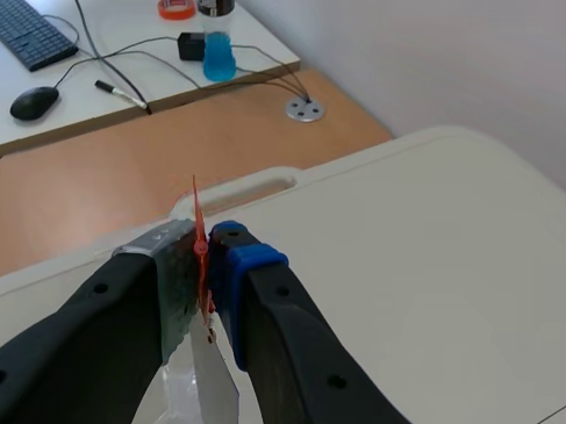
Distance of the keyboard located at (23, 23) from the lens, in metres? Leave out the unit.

1.068

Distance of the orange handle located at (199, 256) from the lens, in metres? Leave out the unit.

0.125

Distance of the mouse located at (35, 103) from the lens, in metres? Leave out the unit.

0.849

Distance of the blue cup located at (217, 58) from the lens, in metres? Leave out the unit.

0.919

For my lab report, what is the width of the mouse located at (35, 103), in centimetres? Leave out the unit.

5.5

